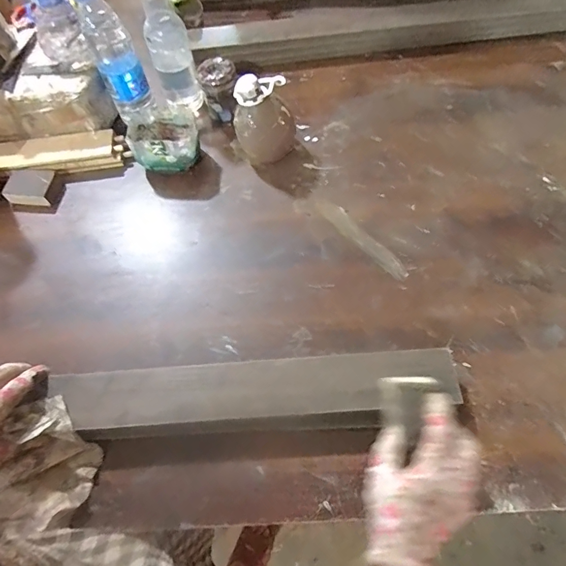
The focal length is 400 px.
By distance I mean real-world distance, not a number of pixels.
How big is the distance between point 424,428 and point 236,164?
470 mm

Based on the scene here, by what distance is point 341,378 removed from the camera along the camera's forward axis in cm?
43.4

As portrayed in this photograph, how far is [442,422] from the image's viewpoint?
1.186 feet

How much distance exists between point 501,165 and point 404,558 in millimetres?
549

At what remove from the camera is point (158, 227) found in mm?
590

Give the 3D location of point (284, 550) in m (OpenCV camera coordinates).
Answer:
(0.005, 0.731, 1.084)

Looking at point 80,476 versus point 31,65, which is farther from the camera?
point 31,65

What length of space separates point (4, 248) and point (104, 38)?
1.104 ft

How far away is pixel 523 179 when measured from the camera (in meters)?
0.60

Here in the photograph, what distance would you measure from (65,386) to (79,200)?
0.31m

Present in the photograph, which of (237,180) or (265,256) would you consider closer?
(265,256)

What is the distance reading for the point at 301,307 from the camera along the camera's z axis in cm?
51.6

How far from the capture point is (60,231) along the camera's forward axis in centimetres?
60.0

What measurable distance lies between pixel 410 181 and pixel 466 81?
0.808 ft

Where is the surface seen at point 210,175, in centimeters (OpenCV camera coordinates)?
(-11.6, -17.2, 63.0)

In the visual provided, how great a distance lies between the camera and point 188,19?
2.395ft

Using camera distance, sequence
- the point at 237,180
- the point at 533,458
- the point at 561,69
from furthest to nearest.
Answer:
the point at 561,69, the point at 237,180, the point at 533,458

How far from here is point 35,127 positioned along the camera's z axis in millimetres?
631

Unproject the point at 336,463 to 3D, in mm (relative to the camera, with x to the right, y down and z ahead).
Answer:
(60, 201, 441)

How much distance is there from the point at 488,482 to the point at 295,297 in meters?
0.30

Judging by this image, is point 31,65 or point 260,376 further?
point 31,65

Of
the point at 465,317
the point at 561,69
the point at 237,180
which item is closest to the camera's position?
the point at 465,317

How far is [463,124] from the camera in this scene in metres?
0.65
